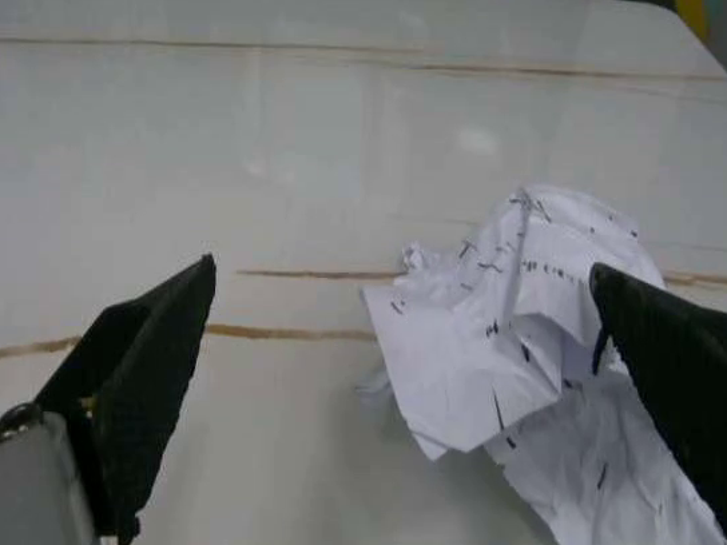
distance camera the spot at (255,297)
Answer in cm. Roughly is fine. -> 18 centimeters.
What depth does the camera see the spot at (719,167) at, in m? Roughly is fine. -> 0.27 meters.
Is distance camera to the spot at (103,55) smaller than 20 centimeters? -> No.
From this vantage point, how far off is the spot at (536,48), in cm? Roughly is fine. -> 38 centimeters.
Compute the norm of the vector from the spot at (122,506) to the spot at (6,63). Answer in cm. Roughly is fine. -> 36 centimeters.
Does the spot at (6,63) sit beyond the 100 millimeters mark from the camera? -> Yes.
